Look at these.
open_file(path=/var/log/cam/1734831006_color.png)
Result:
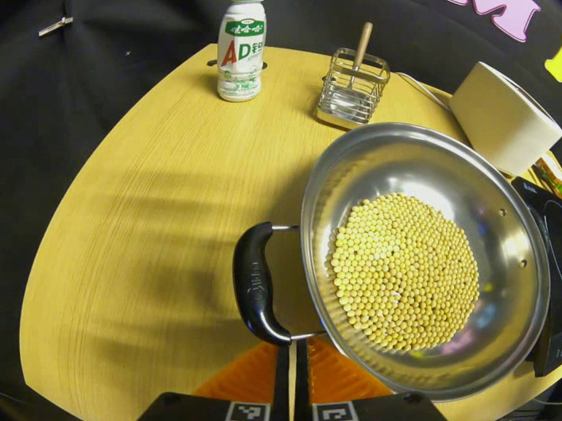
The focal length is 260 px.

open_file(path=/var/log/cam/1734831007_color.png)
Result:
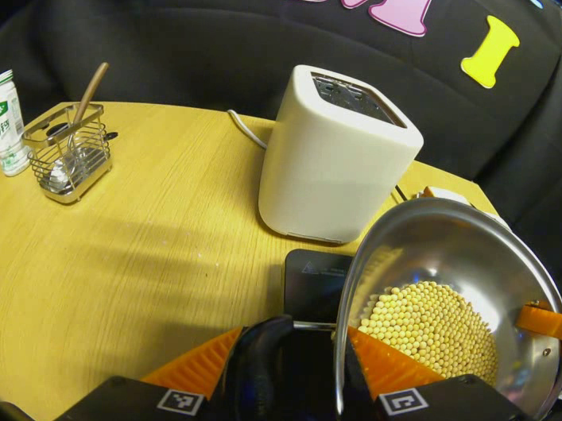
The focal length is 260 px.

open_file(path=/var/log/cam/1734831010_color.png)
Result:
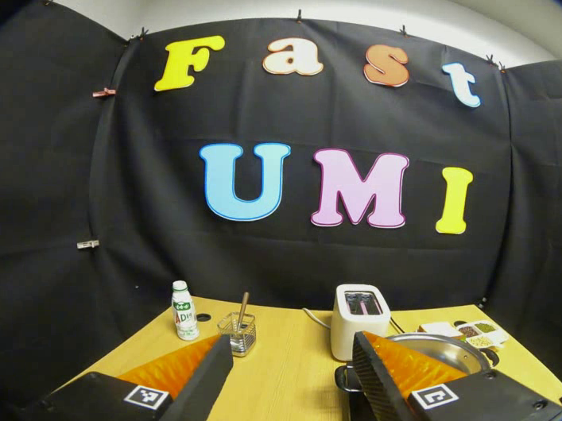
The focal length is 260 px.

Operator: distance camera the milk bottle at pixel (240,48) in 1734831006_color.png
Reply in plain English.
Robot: Around 25.8cm.
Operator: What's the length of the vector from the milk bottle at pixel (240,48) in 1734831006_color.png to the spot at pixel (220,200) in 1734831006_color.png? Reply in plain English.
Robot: Around 22.1cm.
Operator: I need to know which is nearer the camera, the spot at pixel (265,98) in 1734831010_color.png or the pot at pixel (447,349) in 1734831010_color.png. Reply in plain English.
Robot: The pot at pixel (447,349) in 1734831010_color.png, it seems.
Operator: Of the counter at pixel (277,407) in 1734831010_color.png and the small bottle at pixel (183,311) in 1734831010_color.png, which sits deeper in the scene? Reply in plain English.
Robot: It's the small bottle.
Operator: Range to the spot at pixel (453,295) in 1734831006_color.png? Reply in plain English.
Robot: About 20.4cm from the camera.
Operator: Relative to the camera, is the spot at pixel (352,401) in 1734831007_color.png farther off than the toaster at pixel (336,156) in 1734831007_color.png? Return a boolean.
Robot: false
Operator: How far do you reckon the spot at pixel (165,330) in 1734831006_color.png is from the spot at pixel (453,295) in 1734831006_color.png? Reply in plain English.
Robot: Somewhere around 27.4cm.
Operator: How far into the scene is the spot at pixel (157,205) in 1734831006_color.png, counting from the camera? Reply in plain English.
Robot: 23.1cm.
